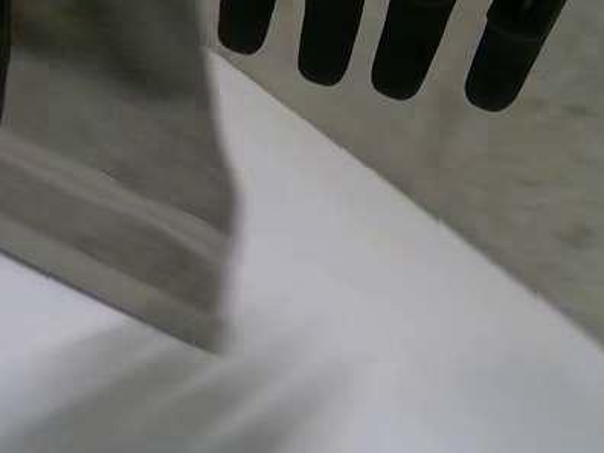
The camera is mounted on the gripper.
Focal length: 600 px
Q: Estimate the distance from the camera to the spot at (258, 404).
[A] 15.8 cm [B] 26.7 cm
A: B
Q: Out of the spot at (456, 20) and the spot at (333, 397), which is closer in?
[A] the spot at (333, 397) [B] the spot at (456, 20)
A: A
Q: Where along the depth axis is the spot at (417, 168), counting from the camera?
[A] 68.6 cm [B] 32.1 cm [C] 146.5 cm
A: A
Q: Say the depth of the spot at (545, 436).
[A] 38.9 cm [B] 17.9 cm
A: A
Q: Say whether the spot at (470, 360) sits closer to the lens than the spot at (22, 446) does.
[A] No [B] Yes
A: A
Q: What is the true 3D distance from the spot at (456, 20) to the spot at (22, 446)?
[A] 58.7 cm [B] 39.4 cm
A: A
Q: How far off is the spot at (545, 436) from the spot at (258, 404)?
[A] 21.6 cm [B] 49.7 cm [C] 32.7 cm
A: A
